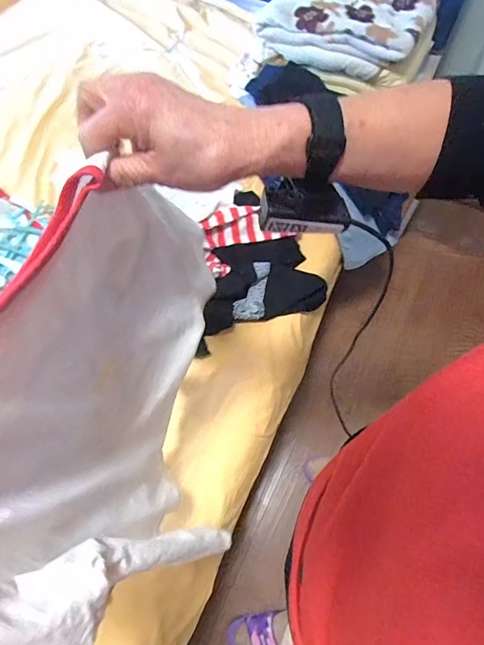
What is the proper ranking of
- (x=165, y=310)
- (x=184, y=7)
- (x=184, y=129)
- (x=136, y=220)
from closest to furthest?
(x=184, y=129)
(x=136, y=220)
(x=165, y=310)
(x=184, y=7)

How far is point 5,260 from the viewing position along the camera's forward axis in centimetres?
93.2

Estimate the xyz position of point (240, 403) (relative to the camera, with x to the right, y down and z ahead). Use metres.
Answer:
(-0.002, 0.166, 0.839)

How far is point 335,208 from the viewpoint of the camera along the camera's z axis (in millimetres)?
317

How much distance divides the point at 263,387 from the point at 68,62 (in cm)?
119.2

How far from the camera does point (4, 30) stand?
1.397 metres

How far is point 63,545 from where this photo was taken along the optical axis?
0.359m

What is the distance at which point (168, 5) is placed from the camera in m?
1.354

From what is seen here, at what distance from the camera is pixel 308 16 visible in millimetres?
959

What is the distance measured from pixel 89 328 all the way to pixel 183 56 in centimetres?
121.2

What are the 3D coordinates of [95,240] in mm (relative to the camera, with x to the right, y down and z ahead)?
(-109, -61, 304)

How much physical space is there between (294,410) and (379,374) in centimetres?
29.3

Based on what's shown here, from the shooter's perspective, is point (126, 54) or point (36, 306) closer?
point (36, 306)

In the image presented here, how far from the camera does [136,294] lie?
0.387 meters

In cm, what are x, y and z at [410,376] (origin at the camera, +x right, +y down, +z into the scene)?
(53.9, 17.3, 129.0)

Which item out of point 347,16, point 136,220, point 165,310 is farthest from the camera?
point 347,16

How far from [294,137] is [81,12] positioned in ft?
4.935

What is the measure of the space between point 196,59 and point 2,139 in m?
0.640

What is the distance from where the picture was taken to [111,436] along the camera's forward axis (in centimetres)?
44.6

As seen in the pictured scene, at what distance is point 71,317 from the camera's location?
0.305 metres

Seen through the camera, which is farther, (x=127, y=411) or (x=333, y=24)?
(x=333, y=24)

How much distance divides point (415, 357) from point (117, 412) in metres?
1.089

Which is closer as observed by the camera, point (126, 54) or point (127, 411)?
point (127, 411)
